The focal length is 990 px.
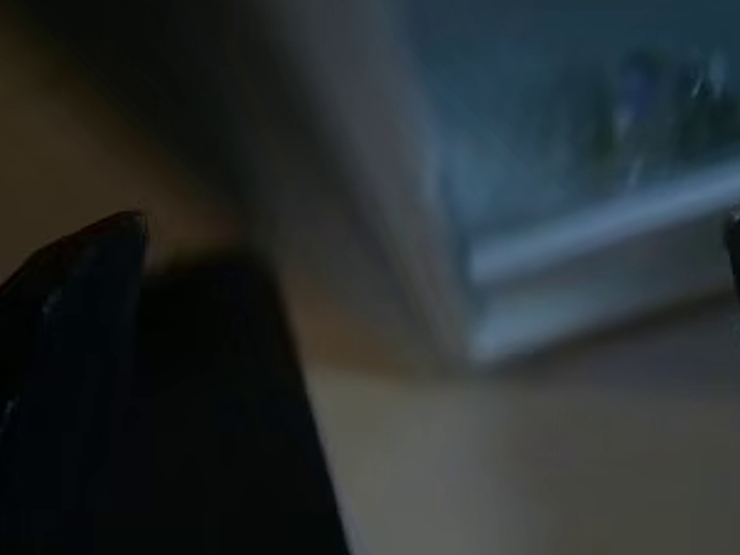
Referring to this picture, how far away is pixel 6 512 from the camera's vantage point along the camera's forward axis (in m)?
0.075

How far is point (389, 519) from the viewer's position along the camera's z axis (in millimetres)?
712

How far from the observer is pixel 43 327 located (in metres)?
0.082

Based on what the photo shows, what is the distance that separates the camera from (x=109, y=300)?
0.097 m

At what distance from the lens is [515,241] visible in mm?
454

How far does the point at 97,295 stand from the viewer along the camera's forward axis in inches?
3.66

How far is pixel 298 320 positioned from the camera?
2.458ft

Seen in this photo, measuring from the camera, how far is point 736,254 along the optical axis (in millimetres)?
109
